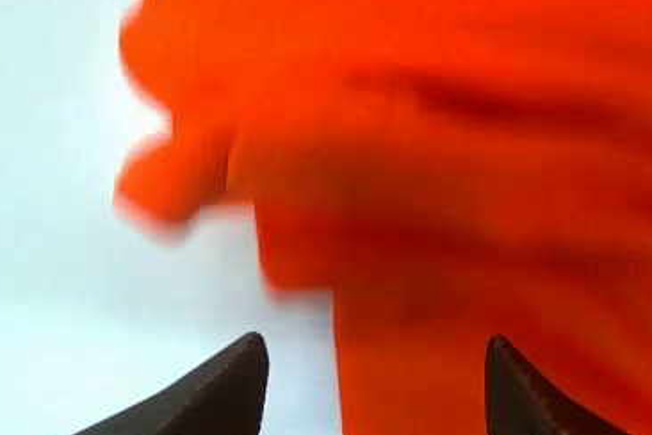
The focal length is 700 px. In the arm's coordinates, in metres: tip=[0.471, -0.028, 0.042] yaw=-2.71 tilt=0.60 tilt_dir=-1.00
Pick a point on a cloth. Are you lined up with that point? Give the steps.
Cloth: pixel (606, 100)
Spot straight below the gripper: (373, 338)
Gap right in the picture ≈ 0.045 m
Gap up in the picture ≈ 0.052 m
Picture right, in the arm's axes = (cos(yaw), sin(yaw)) = (cos(-2.71), sin(-2.71)) = (-0.908, -0.418)
Picture up, in the arm's axes = (-sin(yaw), cos(yaw)) = (0.418, -0.908)
Move = gap right · picture right + gap up · picture up = 0.045 · (-0.908, -0.418) + 0.052 · (0.418, -0.908) = (-0.019, -0.066) m
Target = tip + move = (0.471, -0.028) + (-0.019, -0.066) = (0.452, -0.094) m
Length of the move = √((-0.019)² + (-0.066)²) = 0.069 m
Lined up (within 0.02 m)? 0.069 ≥ 0.02, so no
